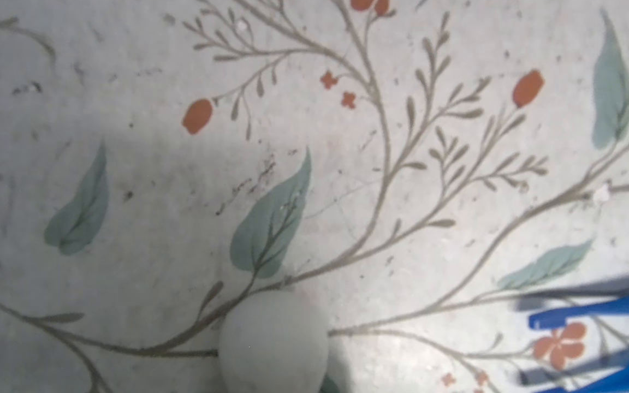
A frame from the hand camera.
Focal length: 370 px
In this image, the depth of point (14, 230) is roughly 3in.
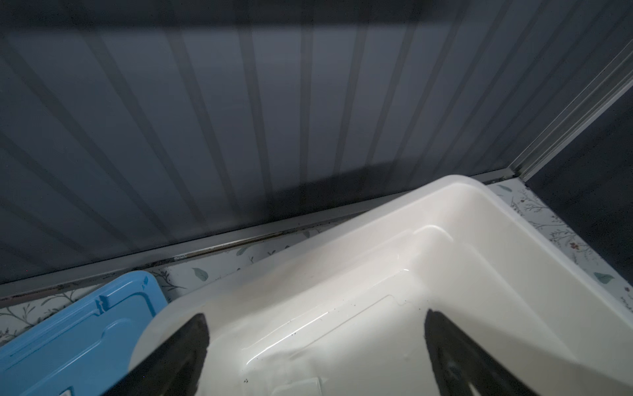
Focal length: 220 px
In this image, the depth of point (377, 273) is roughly 13in.
